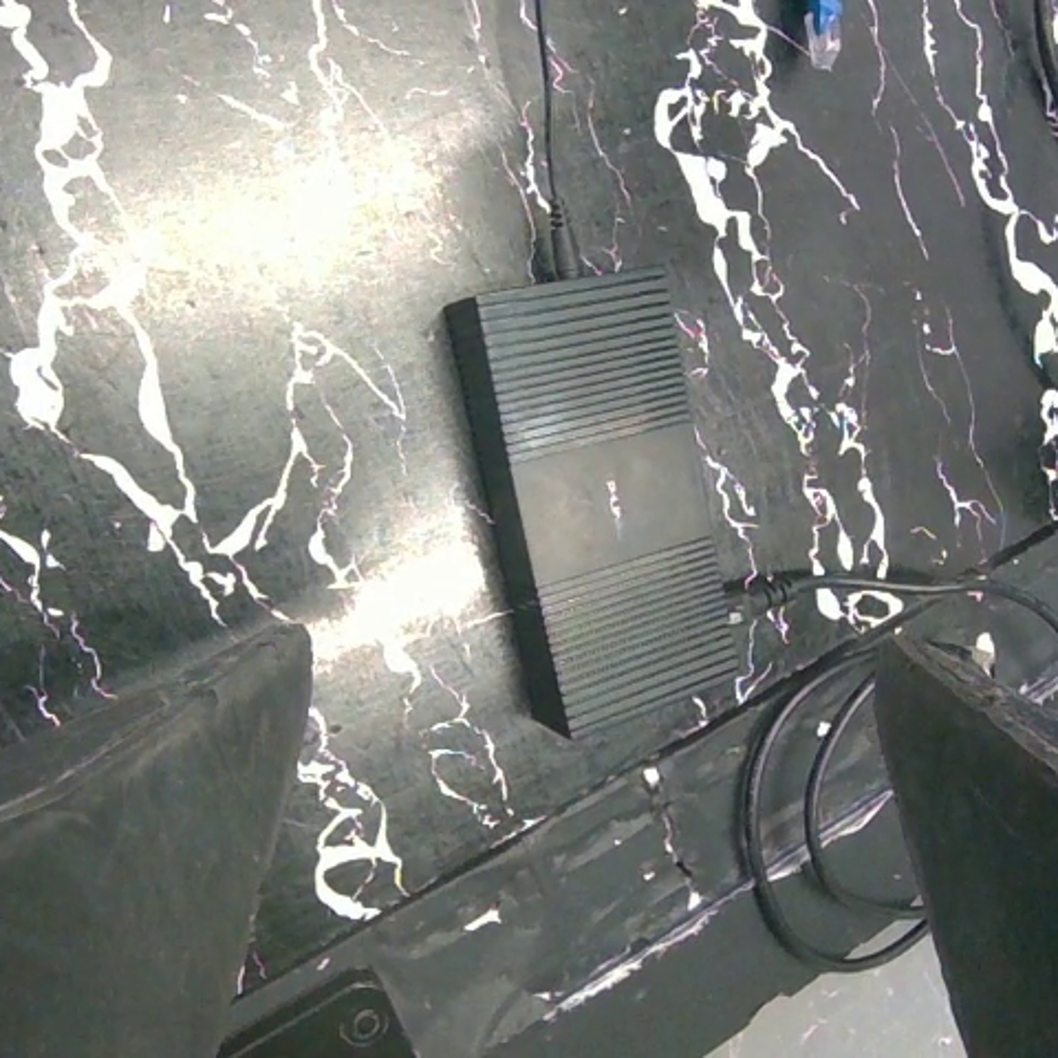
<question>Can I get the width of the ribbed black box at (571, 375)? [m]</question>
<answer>0.068m.</answer>
